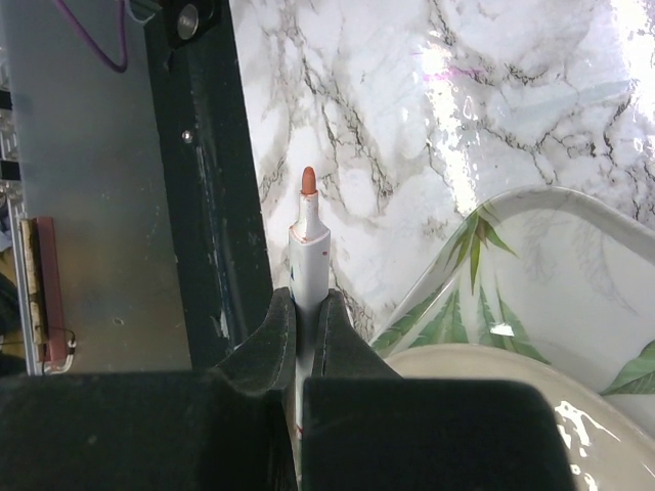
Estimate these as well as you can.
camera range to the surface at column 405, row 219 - 0.25 metres.
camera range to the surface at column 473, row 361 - 0.21 metres.
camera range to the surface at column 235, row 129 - 0.34 metres.
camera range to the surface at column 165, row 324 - 0.41 metres.
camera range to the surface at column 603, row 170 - 0.19 metres.
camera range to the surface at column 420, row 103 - 0.25 metres.
